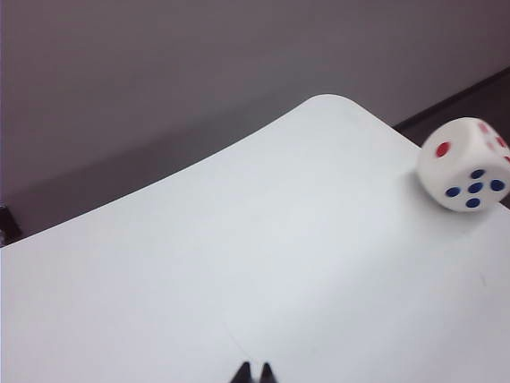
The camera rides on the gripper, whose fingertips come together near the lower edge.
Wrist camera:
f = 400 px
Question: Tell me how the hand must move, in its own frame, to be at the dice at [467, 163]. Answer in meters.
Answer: Right by 0.19 m, down by 0.08 m, forward by 0.34 m

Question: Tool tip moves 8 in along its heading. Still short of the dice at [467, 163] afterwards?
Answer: Yes

